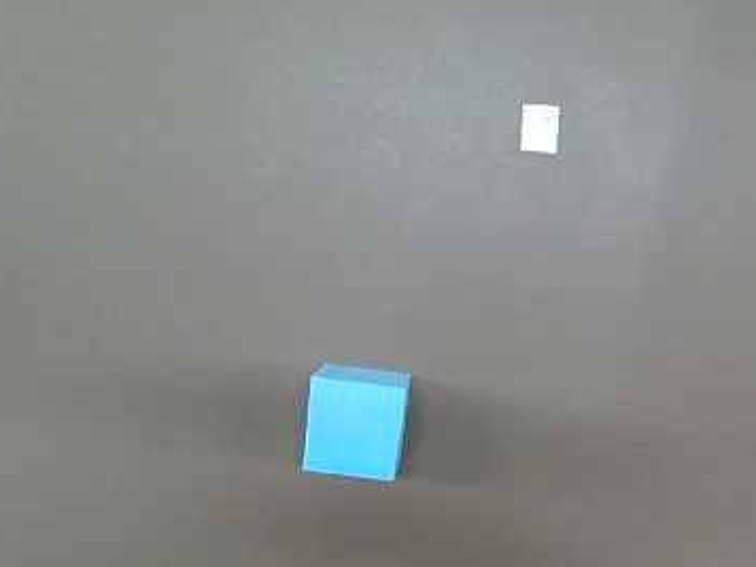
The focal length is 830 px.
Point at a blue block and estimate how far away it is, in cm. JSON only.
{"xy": [359, 404], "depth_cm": 51.6}
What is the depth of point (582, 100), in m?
0.54
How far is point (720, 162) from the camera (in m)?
0.55
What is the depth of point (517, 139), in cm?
54.1
